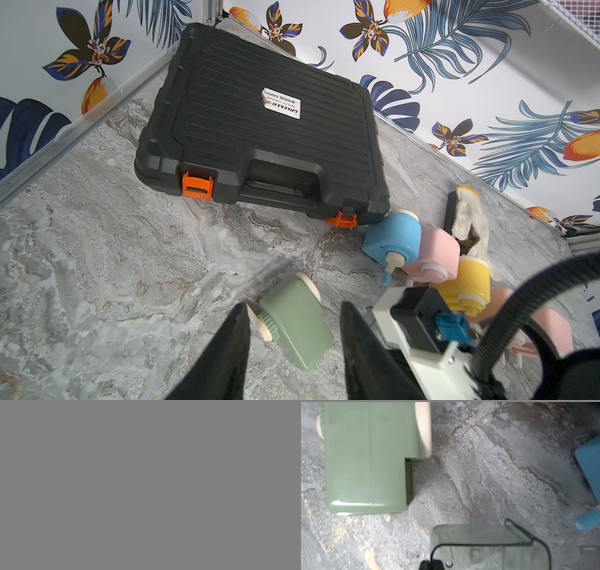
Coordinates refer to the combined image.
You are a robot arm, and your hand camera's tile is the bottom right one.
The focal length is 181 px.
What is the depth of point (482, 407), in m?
0.164
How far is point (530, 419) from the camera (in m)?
0.165
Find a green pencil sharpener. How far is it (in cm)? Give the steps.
Position in the image: (368, 445)
Opposite edges: (324, 448), (431, 444)
Span in pixels = sqrt((431 - 324)^2 + (448 - 444)^2) = 107 px
Real span: about 6.2 cm
Depth = focal length * real span / span in pixels = 181 * 6.2 / 107 = 10.5 cm
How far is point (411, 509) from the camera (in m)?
0.159
